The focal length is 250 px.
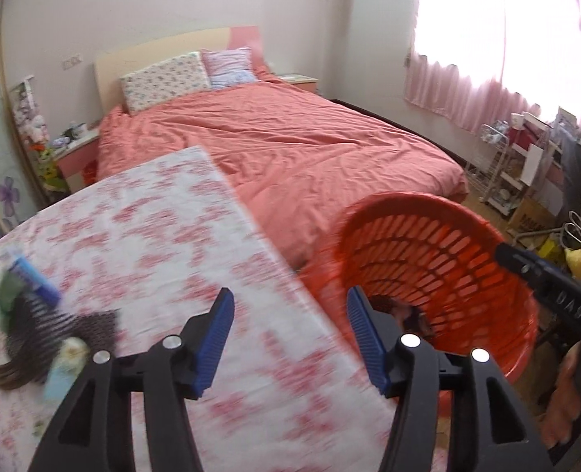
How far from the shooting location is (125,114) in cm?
132.1

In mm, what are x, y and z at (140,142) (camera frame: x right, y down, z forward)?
(-746, -461, 1026)

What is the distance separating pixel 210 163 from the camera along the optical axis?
34.2 centimetres

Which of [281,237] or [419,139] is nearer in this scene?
[281,237]

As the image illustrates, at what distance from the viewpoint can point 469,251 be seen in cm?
29.6

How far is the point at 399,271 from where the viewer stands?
0.39 meters

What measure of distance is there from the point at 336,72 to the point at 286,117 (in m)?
2.01

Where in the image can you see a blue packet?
(33, 279)

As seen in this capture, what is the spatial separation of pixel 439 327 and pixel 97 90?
7.843ft

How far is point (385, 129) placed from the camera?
43.96 inches

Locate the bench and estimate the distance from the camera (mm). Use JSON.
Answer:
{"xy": [137, 252], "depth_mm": 220}

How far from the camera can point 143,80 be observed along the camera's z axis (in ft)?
4.41

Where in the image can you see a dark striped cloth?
(53, 325)

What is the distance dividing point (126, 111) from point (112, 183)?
164.4cm

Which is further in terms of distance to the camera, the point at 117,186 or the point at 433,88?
the point at 433,88

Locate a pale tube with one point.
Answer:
(64, 364)

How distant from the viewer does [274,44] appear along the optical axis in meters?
1.95

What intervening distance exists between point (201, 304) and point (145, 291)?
0.188 ft

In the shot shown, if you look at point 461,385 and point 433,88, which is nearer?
point 461,385

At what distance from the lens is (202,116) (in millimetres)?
1245

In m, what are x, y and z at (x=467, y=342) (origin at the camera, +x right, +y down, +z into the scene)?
(0.262, 0.158, 0.281)
